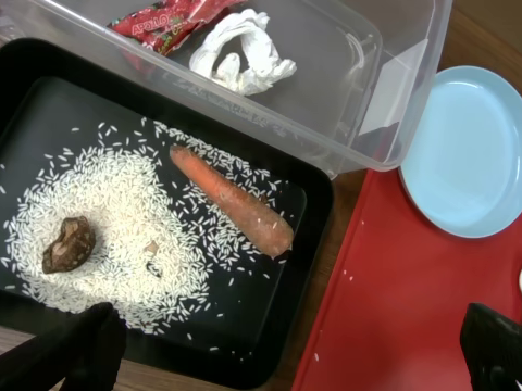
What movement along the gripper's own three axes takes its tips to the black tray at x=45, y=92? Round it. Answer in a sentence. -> Move 20cm left, 2cm up and 22cm forward.
